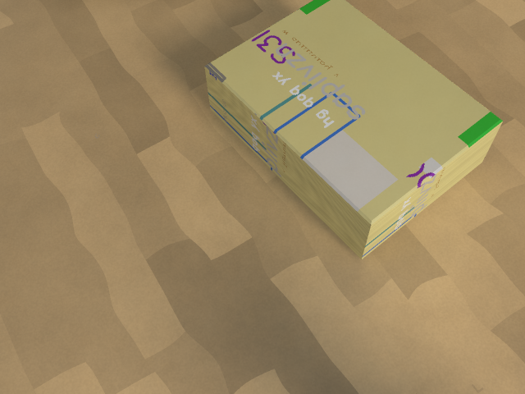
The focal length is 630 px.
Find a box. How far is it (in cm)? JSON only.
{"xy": [349, 119], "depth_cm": 22.3}
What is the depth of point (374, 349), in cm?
20.8
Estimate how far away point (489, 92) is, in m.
0.265
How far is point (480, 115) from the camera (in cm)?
22.3
